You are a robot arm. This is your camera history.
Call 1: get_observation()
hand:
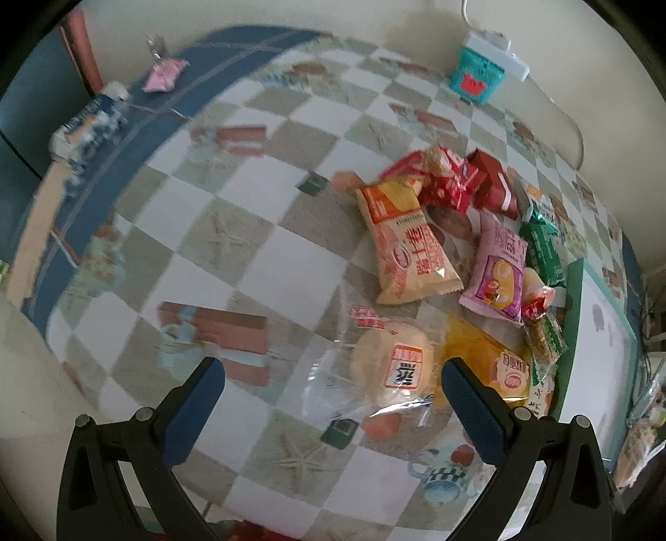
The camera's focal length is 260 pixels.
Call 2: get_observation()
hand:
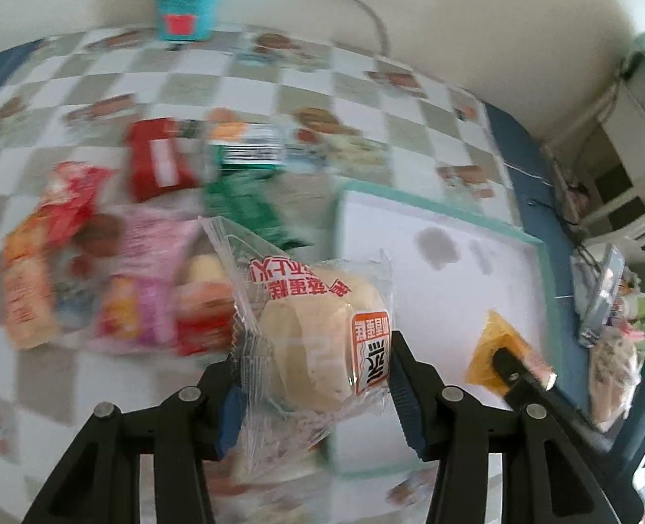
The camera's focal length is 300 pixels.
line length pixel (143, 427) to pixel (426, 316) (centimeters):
24
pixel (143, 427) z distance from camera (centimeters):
6
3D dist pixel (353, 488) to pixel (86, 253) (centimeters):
29
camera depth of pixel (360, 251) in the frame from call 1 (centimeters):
20
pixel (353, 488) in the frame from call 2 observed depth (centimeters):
19
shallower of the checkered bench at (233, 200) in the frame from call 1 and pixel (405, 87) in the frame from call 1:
checkered bench at (233, 200) in the frame from call 1
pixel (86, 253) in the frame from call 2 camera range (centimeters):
18
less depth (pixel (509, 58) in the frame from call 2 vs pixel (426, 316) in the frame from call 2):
pixel (426, 316) in the frame from call 2
